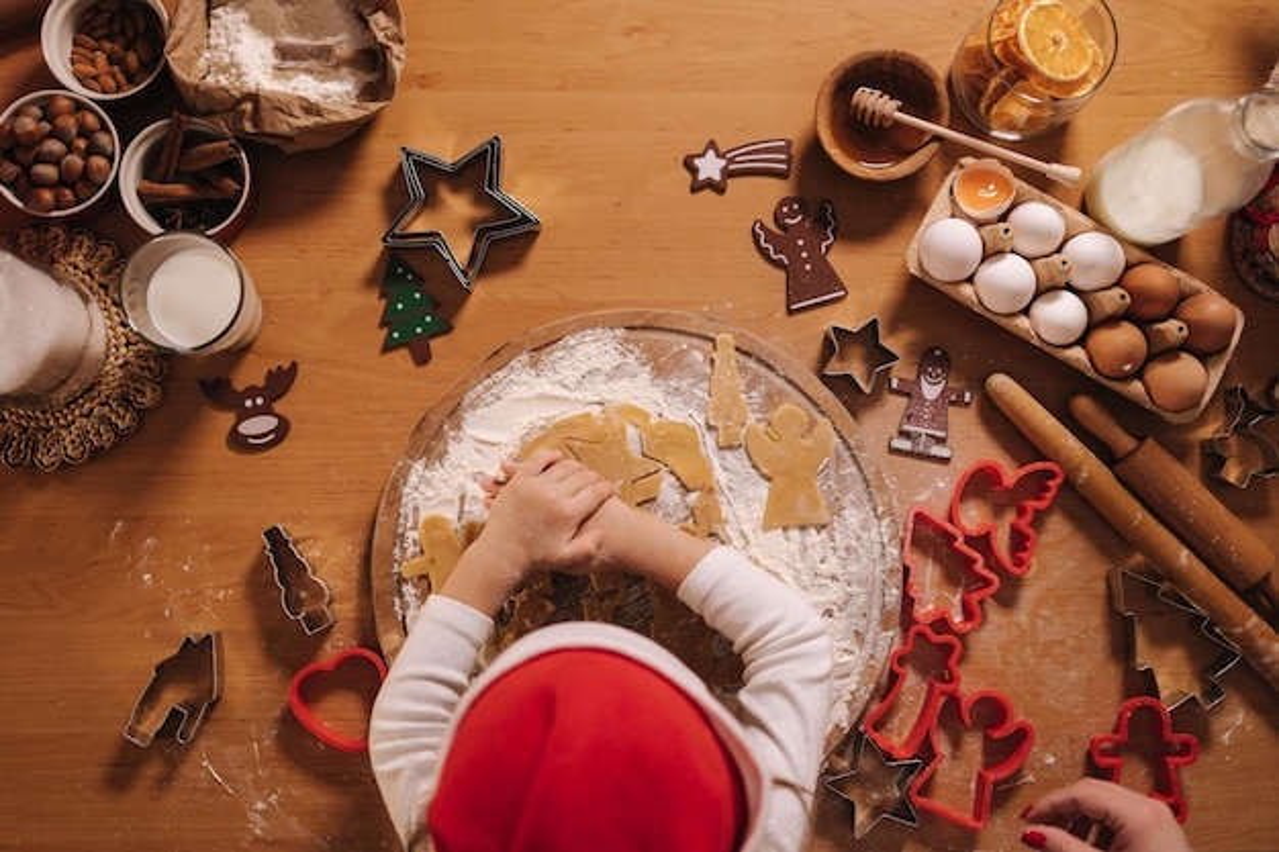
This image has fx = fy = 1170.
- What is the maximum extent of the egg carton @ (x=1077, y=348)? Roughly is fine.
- 231 millimeters
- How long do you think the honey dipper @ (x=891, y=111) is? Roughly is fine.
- 168 millimeters
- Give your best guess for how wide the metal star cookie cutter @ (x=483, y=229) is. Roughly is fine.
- 94 millimeters
